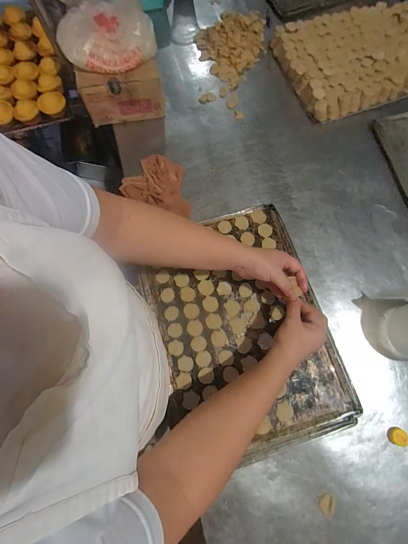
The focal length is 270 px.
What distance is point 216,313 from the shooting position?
55.2cm

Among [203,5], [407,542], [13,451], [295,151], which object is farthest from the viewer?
[203,5]

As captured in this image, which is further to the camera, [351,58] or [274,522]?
[351,58]

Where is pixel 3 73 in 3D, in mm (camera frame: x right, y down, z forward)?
(-513, -511, 691)

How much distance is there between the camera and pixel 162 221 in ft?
1.327

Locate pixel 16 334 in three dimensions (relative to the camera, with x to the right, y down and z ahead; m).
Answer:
(-0.129, 0.043, 0.189)

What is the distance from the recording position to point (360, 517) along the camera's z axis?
0.477m

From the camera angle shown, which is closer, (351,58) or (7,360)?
(7,360)

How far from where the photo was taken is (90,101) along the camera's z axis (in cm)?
62.7

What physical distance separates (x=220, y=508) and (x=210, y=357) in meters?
0.261

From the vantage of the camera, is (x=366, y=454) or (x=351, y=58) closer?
(x=366, y=454)

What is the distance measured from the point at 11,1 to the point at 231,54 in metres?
0.614

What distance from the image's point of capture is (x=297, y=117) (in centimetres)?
71.6

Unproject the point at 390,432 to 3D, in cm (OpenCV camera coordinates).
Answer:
(35.2, 30.1, 50.1)

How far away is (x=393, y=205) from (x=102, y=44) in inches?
30.38

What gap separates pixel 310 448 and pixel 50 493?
0.488 meters

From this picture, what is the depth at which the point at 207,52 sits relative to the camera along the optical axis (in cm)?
77.9

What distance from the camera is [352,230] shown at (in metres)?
0.631

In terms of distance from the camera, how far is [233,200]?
2.190 feet

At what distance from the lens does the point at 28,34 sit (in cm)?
72.4

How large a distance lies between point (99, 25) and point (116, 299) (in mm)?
648

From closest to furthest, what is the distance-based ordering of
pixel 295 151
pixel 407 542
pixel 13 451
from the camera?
pixel 13 451
pixel 407 542
pixel 295 151

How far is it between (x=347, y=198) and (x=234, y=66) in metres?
0.501
